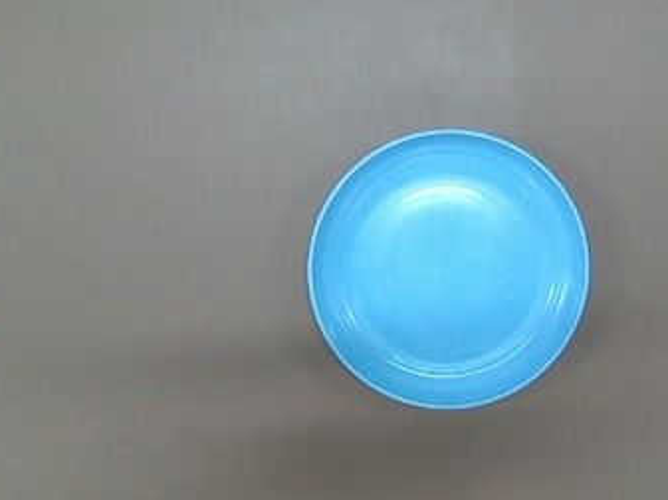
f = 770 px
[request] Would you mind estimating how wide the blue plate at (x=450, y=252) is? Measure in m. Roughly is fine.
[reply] 0.20 meters
